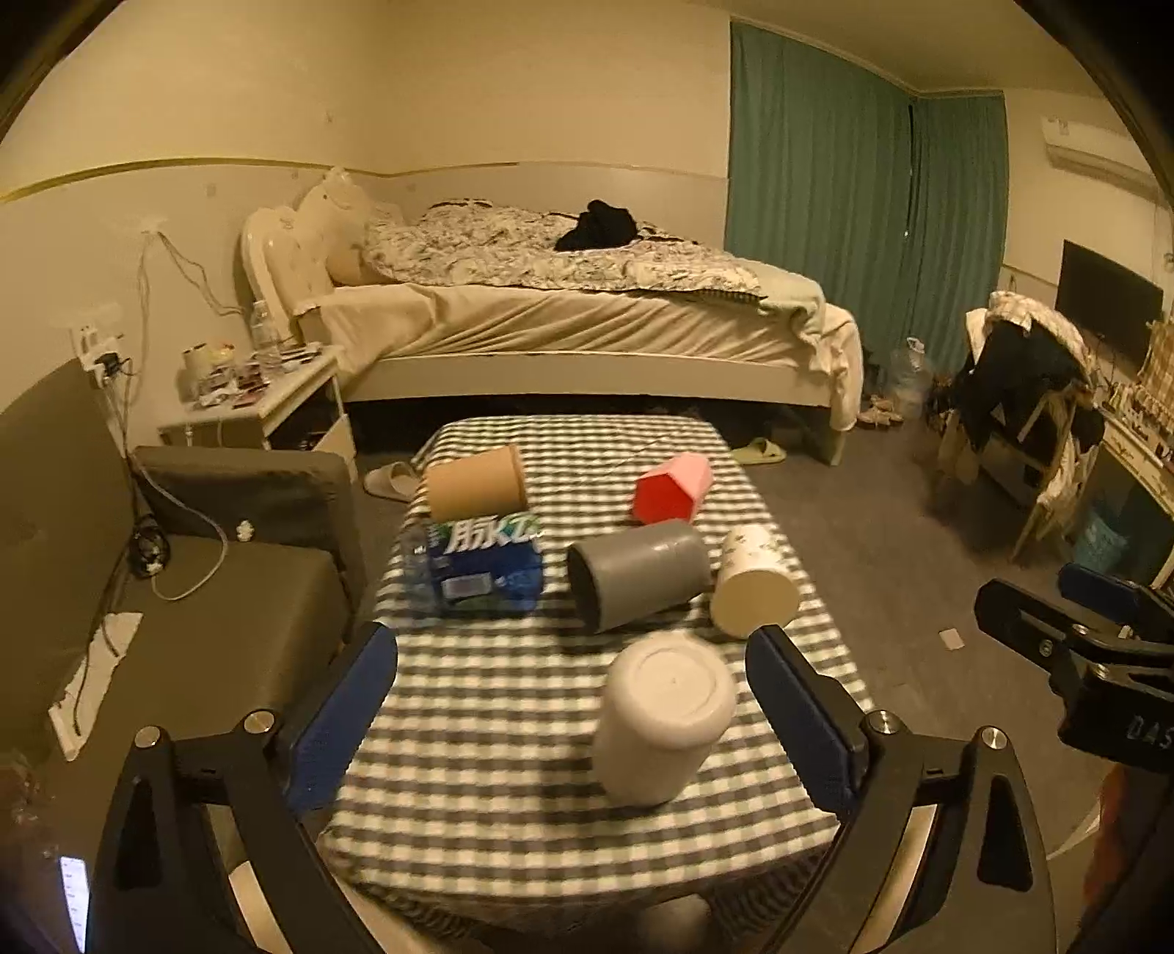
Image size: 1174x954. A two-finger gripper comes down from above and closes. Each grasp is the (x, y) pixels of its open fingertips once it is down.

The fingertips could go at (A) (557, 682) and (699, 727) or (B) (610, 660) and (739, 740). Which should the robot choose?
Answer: B

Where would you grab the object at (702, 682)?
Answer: [[586, 685], [740, 742]]

